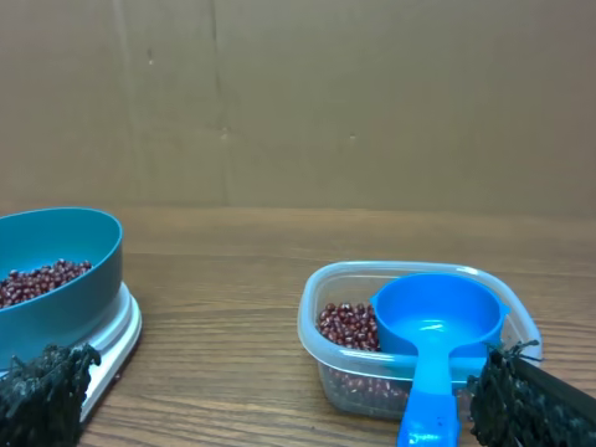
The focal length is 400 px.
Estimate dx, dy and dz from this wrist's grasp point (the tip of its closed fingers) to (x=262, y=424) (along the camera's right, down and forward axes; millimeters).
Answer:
(-23, 110, 193)

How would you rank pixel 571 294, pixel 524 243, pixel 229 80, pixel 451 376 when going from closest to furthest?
pixel 451 376 → pixel 571 294 → pixel 524 243 → pixel 229 80

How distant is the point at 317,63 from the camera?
547mm

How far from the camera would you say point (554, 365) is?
336mm

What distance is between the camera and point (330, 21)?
20.58 inches

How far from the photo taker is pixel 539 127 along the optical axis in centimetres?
55.1

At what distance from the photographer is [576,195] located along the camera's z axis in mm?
584

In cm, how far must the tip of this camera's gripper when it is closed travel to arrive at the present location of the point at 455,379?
18.7

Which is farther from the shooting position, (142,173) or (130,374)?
(142,173)

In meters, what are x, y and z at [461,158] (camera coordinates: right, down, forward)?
(0.233, -0.093, 0.580)

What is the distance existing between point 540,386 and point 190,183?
2.002 feet

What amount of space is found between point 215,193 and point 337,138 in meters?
0.21

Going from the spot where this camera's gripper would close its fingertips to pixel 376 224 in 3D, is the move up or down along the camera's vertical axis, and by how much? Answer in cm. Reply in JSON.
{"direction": "up", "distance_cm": 3.3}

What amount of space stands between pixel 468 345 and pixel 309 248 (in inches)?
11.24

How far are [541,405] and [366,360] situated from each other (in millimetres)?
181

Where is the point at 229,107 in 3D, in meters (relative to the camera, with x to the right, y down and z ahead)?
(-0.101, -0.169, 0.583)

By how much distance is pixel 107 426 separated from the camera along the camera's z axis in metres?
0.29

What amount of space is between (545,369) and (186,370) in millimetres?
296

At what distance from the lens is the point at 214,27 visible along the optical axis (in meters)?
0.54

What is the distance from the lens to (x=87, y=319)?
0.30 m

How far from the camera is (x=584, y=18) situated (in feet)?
1.61

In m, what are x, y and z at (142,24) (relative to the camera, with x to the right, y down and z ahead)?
(-0.216, -0.276, 0.547)

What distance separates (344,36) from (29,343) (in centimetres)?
48.5

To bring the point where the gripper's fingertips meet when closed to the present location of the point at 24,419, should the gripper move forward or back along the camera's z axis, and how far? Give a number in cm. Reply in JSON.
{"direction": "back", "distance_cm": 2.3}

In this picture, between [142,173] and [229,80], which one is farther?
[142,173]

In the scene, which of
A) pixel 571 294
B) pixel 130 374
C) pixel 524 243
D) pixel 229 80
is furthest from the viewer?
pixel 229 80
